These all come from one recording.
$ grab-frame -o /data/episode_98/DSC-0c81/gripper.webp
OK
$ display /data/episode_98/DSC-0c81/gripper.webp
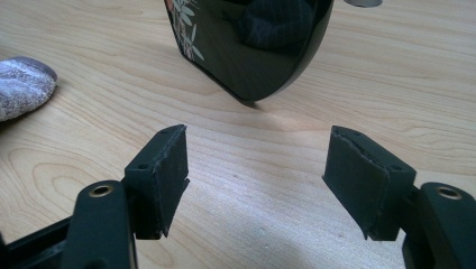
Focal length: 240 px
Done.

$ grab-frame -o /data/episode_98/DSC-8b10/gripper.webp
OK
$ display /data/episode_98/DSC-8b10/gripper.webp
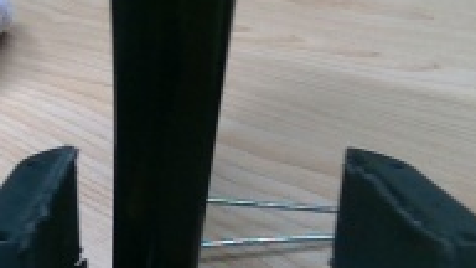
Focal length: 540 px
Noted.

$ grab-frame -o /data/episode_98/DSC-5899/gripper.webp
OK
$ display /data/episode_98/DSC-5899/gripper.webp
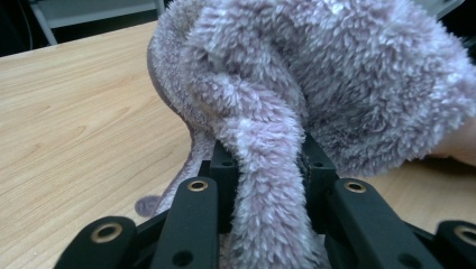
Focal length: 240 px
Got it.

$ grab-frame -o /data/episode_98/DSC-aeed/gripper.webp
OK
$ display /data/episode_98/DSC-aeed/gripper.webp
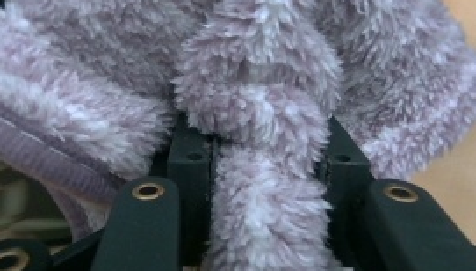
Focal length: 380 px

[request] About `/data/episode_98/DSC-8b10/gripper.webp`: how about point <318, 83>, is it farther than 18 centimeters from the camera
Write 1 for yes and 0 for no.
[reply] 1
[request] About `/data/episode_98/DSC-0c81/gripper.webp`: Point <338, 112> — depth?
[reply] It's roughly 19.1 centimeters from the lens.
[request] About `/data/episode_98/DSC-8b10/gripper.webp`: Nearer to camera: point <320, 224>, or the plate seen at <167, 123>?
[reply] The plate seen at <167, 123> sits closer.
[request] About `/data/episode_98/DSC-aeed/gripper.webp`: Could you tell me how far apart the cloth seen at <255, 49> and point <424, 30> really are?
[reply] Around 4.4 centimeters, point to point.
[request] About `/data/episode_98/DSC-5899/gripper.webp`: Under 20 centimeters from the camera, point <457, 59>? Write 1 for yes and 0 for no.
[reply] 1
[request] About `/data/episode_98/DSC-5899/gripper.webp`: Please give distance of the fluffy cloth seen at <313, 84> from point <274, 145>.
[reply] My estimate is 2.7 centimeters.
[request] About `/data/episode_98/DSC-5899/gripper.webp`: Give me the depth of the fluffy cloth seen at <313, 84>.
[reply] Its depth is about 8.6 centimeters.
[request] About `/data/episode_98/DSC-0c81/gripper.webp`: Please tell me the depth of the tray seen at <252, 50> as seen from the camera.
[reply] Roughly 16.1 centimeters.
